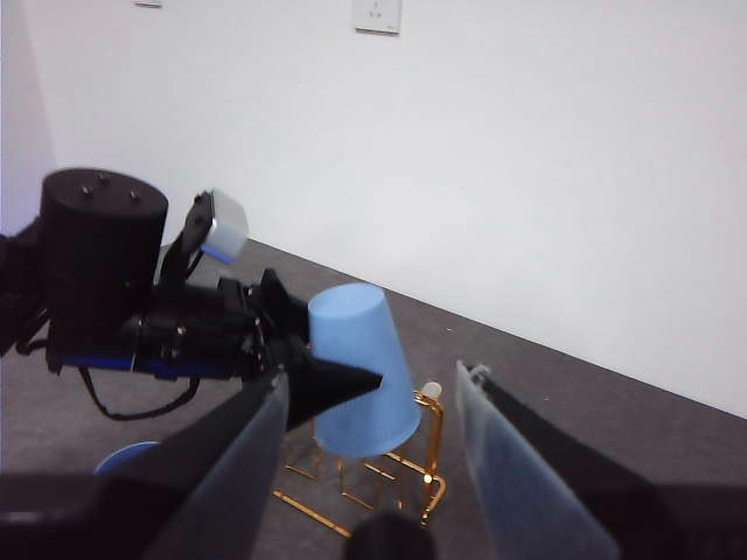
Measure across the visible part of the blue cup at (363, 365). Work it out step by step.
Physical size ≈ 11.5 cm
Endpoints: (359, 284), (369, 455)
Apparent size = √((369 − 359)² + (455 − 284)²) = 171 px
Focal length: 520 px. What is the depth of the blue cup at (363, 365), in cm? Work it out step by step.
Distance = focal length × physical size / apparent size = 520 × 11.5 / 171 = 35.0 cm
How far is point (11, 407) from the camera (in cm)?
68.8
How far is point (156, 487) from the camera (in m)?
0.068
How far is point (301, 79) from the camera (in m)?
0.933
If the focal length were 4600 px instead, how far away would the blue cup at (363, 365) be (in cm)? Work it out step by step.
Distance = focal length × physical size / apparent size = 4600 × 11.5 / 171 = 309.4 cm
